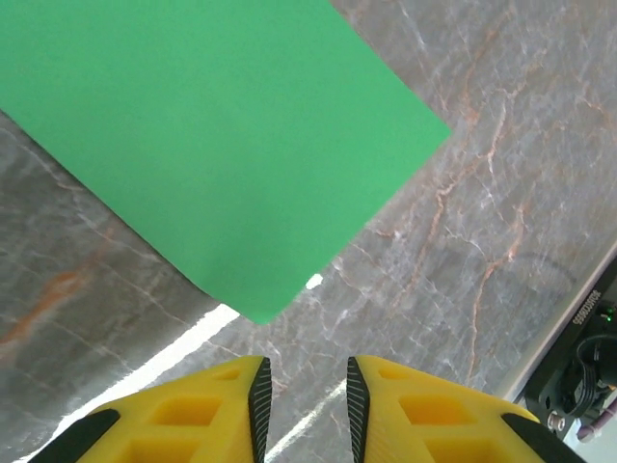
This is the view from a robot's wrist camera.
**Find the distance between the spot at pixel (x=314, y=410) and the camera.**
About 15.3 centimetres.

**The paper at (x=213, y=145) or the spot at pixel (x=322, y=91), which one's closer?**
The paper at (x=213, y=145).

**For this image, determine the depth of the spot at pixel (x=144, y=334).**
About 11.1 centimetres.

